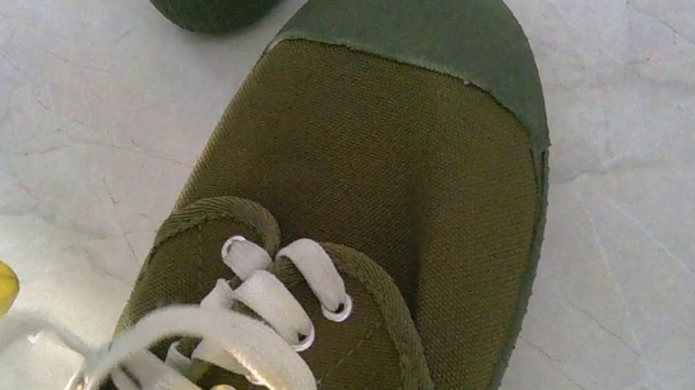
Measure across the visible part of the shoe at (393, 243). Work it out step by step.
True span ~ 9.7 cm
Endpoints: (202, 158), (525, 303)
Span in the image = sqrt((525 - 202)**2 + (303 - 158)**2) = 354 px
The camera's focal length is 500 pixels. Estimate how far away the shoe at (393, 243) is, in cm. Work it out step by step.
Distance = focal length * true span / span in the image = 500 * 9.7 / 354 = 13.7 cm
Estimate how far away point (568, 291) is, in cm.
15.0
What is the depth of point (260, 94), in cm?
15.0
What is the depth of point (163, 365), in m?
0.11
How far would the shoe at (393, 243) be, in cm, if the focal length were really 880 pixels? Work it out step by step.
Distance = focal length * true span / span in the image = 880 * 9.7 / 354 = 24.1 cm
